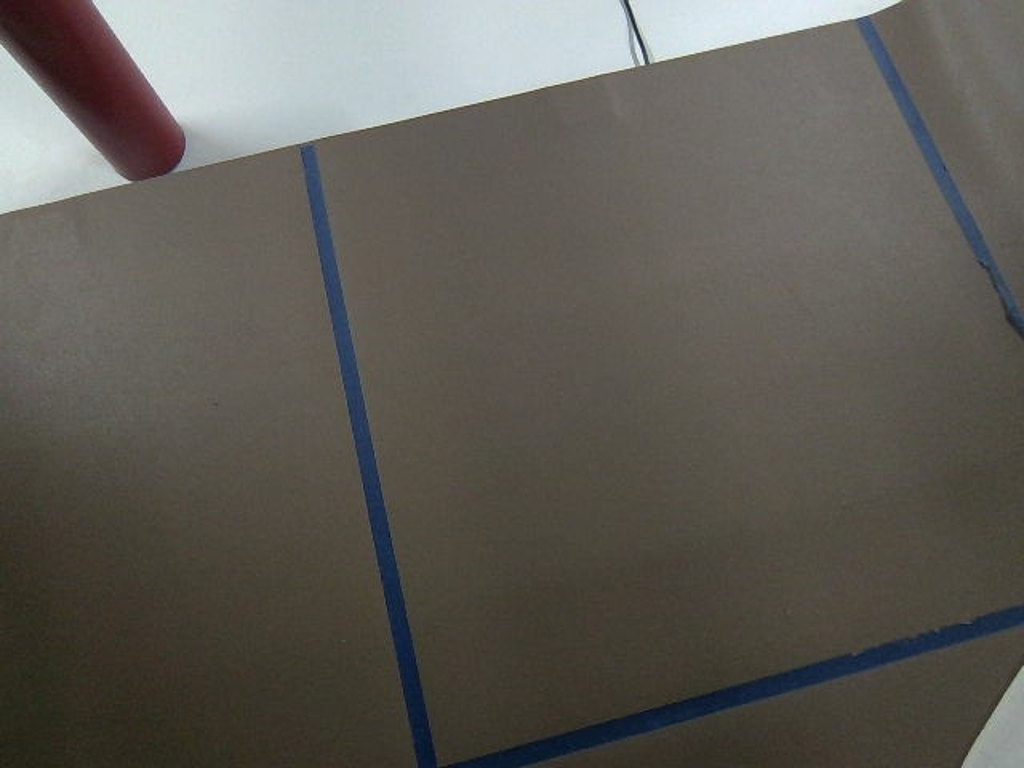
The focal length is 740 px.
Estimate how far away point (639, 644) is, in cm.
40.2
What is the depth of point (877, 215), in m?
0.478
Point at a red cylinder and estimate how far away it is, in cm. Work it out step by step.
Location: (61, 40)
Edge pixels: (60, 108), (124, 50)
Size in pixels = √((124 − 60)² + (108 − 50)²) = 86 px
Real size ≈ 6.0 cm
Distance from the camera = focal length × real size ÷ size in pixels = 740 × 6.0 ÷ 86 = 51.6 cm
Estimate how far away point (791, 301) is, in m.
0.462
